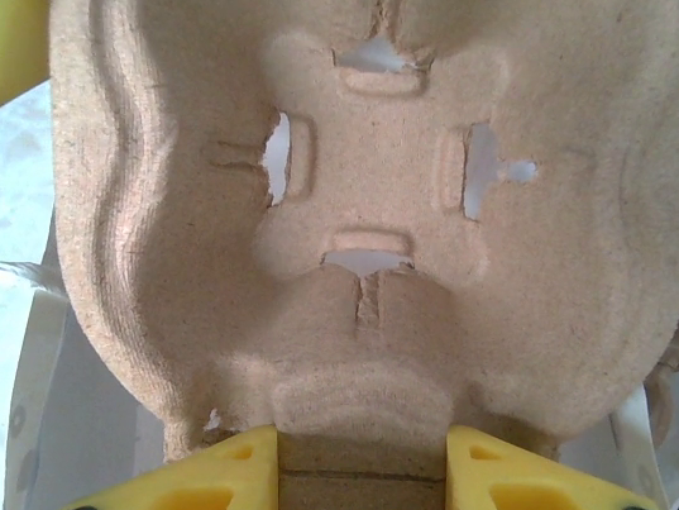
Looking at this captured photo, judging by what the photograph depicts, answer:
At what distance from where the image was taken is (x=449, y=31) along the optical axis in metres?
0.086

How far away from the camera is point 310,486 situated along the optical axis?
0.280ft

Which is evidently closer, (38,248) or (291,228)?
(291,228)

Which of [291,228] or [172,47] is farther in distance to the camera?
[291,228]

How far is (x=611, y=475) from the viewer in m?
0.264

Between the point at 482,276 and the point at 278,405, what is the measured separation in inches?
1.83

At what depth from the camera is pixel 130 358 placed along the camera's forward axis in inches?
3.37

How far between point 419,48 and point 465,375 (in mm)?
59

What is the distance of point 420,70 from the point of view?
92 mm

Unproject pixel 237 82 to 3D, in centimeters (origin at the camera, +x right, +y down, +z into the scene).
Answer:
(-1.9, -3.2, 9.4)

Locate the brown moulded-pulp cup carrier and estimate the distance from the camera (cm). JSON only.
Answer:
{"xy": [372, 210], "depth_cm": 10.2}

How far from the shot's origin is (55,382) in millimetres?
358

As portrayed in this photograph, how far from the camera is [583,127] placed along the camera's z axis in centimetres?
8.1

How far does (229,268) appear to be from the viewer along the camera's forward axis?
0.099 meters

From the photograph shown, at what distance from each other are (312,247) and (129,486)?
5.4 cm

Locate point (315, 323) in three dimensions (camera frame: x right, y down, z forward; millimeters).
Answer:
(-4, 13, 94)

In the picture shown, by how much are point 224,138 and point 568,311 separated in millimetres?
70

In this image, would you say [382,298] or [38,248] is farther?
[38,248]
